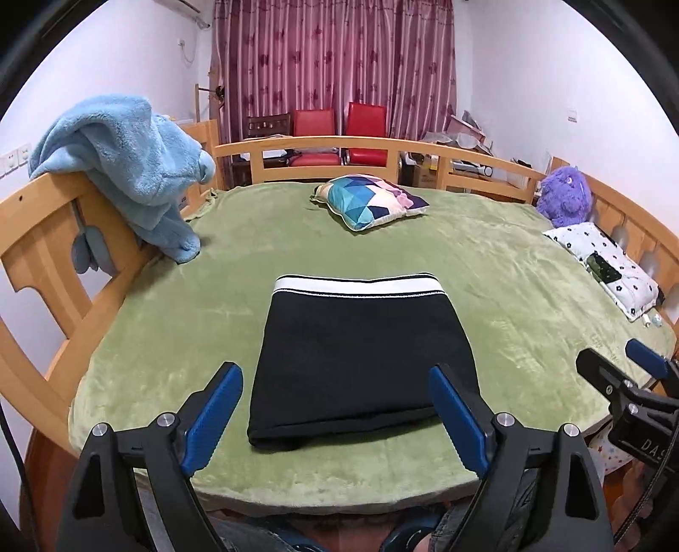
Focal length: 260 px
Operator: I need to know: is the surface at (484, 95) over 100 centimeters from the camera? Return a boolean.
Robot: true
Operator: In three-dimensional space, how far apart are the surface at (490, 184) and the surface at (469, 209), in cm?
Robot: approximately 37 centimeters
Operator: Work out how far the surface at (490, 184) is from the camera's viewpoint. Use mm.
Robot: approximately 1193 millimeters
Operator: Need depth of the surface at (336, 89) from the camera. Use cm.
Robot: approximately 183 centimeters
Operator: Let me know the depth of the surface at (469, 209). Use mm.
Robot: approximately 1054 millimeters
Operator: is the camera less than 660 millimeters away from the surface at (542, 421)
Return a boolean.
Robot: true
